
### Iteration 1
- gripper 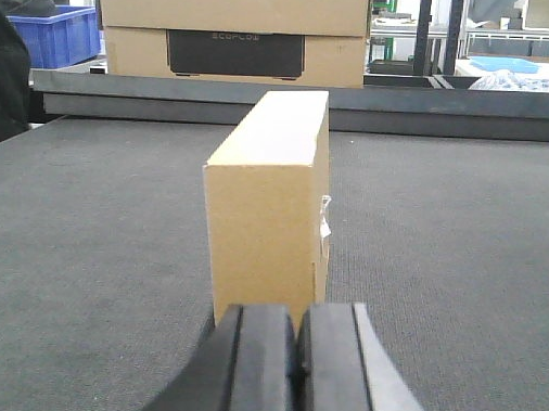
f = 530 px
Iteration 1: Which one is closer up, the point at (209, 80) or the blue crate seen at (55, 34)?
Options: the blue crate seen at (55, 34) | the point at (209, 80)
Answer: the point at (209, 80)

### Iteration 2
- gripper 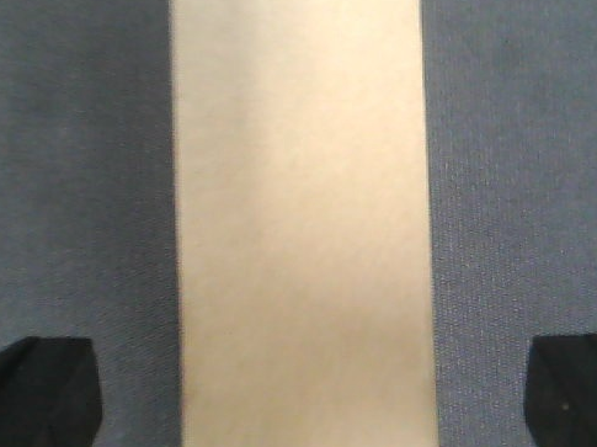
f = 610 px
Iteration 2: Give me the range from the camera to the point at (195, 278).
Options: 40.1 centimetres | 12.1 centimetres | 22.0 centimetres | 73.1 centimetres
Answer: 12.1 centimetres

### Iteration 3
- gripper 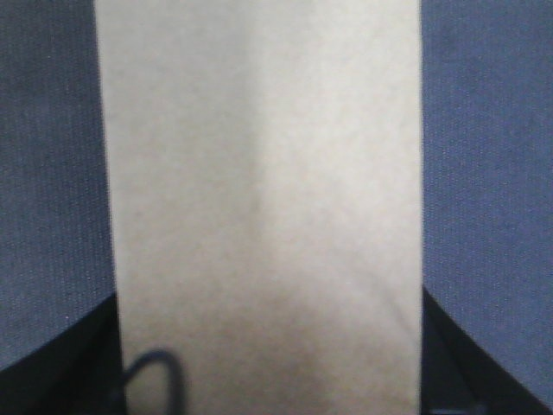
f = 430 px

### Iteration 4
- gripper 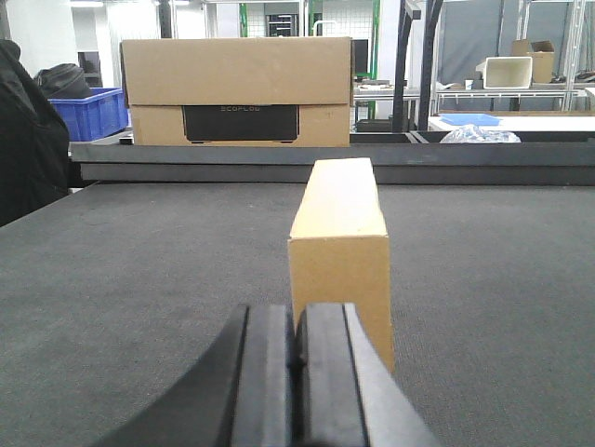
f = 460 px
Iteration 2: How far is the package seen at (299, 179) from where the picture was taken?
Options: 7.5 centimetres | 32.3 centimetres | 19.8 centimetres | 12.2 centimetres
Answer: 12.2 centimetres
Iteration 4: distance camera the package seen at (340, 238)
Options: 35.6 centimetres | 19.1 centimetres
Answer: 19.1 centimetres
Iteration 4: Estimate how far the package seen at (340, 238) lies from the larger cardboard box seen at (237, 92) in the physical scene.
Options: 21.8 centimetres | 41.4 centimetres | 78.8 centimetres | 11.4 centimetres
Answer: 78.8 centimetres
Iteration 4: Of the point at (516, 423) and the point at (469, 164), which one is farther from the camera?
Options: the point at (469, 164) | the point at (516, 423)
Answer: the point at (469, 164)
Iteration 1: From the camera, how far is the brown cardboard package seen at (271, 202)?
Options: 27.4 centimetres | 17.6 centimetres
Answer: 27.4 centimetres
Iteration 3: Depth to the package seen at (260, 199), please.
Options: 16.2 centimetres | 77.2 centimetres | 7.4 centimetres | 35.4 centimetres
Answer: 7.4 centimetres
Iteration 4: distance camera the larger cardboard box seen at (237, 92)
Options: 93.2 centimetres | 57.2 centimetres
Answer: 93.2 centimetres
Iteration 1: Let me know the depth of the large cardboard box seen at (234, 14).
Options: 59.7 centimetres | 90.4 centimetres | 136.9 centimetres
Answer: 90.4 centimetres
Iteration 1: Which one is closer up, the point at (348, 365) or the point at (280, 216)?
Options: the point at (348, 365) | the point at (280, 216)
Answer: the point at (348, 365)
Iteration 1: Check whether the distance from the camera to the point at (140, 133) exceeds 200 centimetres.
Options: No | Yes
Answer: No
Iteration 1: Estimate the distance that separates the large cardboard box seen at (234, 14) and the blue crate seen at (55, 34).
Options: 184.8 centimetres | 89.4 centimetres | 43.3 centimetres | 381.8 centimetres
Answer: 89.4 centimetres
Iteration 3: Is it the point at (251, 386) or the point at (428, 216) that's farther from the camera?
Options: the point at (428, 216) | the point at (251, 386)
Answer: the point at (428, 216)
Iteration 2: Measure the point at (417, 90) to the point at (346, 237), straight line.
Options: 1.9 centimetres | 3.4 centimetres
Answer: 3.4 centimetres
